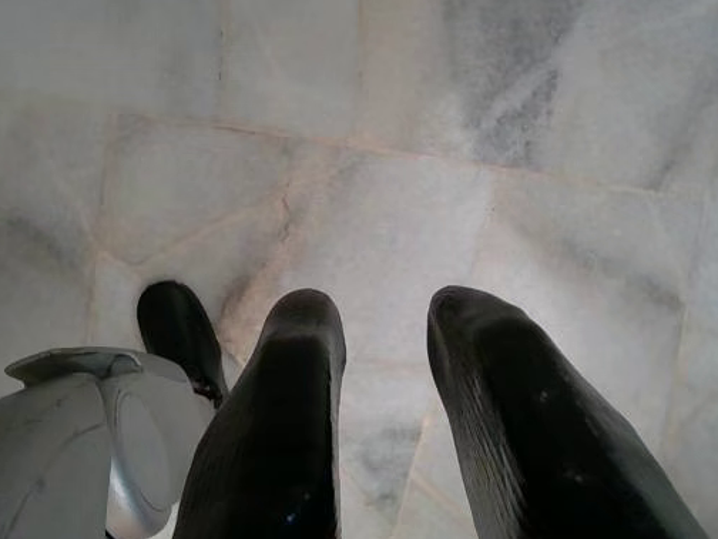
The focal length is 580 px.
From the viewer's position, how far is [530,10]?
0.674 m

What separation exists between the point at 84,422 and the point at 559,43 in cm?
65.3

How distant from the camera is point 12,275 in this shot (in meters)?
0.605

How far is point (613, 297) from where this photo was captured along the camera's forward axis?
2.344ft

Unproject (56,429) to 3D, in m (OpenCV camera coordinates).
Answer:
(-0.117, 0.062, 0.216)

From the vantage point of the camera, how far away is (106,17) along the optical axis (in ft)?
1.981

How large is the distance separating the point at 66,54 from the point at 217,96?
16.7cm

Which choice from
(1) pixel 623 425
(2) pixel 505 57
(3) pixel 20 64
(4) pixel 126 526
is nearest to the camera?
(1) pixel 623 425

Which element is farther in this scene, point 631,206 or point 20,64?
point 631,206

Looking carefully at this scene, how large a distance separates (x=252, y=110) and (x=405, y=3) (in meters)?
0.211

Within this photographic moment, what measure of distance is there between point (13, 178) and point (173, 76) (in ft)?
0.675

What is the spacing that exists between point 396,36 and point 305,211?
22.3cm

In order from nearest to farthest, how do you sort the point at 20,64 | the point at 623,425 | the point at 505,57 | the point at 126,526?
the point at 623,425, the point at 126,526, the point at 20,64, the point at 505,57

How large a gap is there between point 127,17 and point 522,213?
494 mm

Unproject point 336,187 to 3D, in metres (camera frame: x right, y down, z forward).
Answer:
(-0.026, -0.092, 0.651)

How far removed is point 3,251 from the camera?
0.603 metres

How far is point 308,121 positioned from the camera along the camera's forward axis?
0.642 meters

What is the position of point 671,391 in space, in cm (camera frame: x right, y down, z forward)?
(38.5, 15.1, 73.6)

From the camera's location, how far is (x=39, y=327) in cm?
61.2

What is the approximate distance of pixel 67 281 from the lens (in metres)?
0.614

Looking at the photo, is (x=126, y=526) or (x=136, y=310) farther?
(x=136, y=310)

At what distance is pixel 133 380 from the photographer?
0.311 metres

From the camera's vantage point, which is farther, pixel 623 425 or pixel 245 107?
pixel 245 107
